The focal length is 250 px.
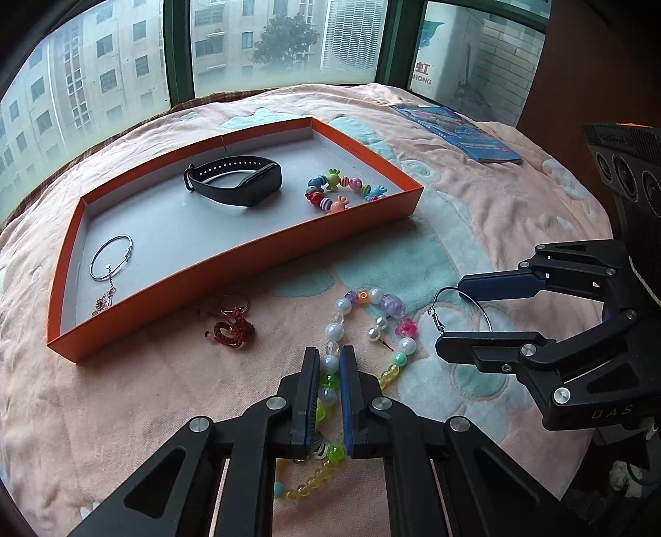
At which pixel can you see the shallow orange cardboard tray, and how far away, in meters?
(265, 244), 0.138 meters

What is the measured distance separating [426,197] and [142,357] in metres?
0.268

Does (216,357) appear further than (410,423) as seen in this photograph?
Yes

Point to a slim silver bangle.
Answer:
(110, 257)

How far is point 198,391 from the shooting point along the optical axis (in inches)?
4.36

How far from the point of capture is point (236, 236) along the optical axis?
0.175m

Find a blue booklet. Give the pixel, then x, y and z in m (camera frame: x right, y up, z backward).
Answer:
(459, 133), at (0.235, 0.283, -0.362)

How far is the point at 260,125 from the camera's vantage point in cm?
24.4

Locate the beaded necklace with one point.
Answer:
(334,332)

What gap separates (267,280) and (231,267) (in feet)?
0.085

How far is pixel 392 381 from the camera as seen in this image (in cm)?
12.4

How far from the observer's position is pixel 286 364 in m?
0.125

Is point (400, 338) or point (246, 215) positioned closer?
point (400, 338)

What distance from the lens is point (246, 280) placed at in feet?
0.502

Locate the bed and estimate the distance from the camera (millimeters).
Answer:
(517,215), 231 millimeters

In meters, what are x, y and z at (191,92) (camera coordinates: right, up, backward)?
(-0.302, 0.423, -0.365)

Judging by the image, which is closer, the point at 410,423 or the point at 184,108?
the point at 410,423

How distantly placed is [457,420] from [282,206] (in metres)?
0.189

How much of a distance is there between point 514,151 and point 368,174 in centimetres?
38.4

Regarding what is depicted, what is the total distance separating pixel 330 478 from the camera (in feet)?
0.300

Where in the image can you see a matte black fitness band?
(236, 180)

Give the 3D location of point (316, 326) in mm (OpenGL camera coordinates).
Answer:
(-8, -22, -140)

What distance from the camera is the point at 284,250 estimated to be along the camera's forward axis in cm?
15.2
